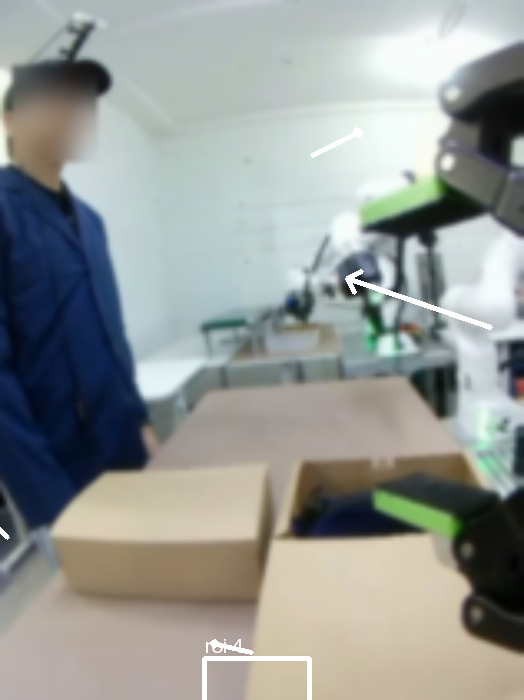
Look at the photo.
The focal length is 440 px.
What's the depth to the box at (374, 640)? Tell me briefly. 0.28 metres, roughly.
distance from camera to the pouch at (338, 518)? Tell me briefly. Looks like 0.44 metres.
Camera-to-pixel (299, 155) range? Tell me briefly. Somewhere near 3.53 metres.
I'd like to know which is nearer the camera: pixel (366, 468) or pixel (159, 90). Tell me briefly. pixel (366, 468)
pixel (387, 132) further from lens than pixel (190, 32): Yes.
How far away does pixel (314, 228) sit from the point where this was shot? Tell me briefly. Looks like 3.64 metres.
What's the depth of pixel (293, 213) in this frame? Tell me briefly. 3.64 metres, roughly.
